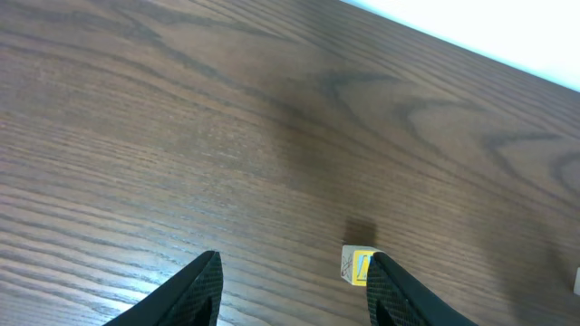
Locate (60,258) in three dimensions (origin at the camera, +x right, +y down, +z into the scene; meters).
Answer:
(-0.192, 0.078, 0.240)

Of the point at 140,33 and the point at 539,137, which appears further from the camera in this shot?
the point at 539,137

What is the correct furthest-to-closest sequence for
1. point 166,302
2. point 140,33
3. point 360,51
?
point 360,51
point 140,33
point 166,302

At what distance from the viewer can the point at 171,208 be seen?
0.260m

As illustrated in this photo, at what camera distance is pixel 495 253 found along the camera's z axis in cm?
31.3

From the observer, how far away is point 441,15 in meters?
0.316

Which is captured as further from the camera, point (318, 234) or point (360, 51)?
point (360, 51)

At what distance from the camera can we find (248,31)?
293mm

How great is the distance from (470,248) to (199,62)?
1.098ft

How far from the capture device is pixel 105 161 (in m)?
0.255

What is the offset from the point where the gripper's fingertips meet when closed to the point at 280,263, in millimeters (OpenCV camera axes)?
(-10, 59, 176)

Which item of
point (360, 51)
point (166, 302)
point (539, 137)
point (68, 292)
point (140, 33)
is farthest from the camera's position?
point (539, 137)

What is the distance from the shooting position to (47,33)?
25.9 cm

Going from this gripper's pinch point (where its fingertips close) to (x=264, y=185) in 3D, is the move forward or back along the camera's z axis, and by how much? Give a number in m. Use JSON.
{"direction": "forward", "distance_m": 0.182}

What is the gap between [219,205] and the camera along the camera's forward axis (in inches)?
10.54

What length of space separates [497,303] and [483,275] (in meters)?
0.032

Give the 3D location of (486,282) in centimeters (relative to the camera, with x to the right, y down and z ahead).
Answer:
(20.4, 12.5, 30.7)

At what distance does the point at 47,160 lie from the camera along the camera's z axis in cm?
24.6

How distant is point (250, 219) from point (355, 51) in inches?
8.08

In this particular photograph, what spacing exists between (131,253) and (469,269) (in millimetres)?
329

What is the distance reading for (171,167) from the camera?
264mm

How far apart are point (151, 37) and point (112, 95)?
0.066 meters

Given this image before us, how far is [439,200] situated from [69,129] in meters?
0.359

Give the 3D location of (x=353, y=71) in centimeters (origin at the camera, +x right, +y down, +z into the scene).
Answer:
(6.4, -9.7, 30.9)

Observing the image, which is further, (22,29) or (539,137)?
(539,137)

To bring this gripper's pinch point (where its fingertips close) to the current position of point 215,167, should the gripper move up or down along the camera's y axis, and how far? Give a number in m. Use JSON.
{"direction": "up", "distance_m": 0.030}

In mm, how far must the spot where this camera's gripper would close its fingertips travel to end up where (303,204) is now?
187
